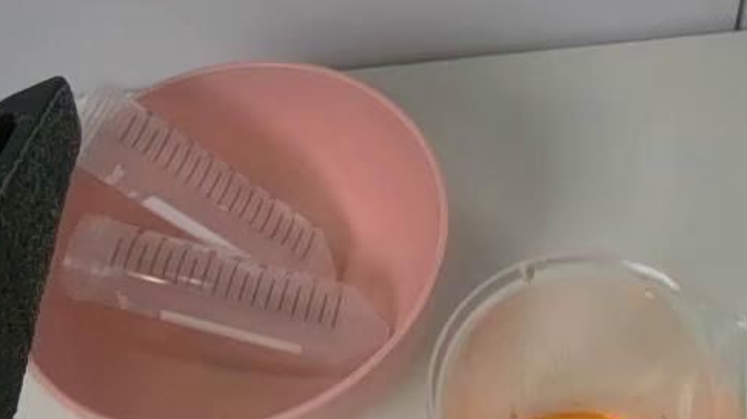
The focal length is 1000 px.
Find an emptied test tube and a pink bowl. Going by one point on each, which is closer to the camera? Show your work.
Emptied test tube: pixel (184, 282), depth ~ 34.6 cm
Pink bowl: pixel (293, 120), depth ~ 38.5 cm
Depths: 34.6 < 38.5
Closer to the camera: emptied test tube
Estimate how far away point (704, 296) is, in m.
0.374
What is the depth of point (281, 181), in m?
0.399
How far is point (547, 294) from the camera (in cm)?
27.5
